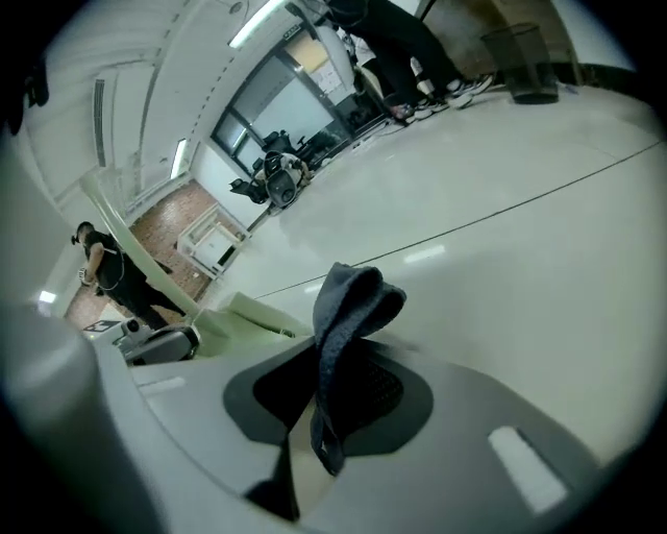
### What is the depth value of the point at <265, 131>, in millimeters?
2664

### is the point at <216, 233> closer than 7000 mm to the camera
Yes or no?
yes

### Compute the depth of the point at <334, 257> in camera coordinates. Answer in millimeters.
286

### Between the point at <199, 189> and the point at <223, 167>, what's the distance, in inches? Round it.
47

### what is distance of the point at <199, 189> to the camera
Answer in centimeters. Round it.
344

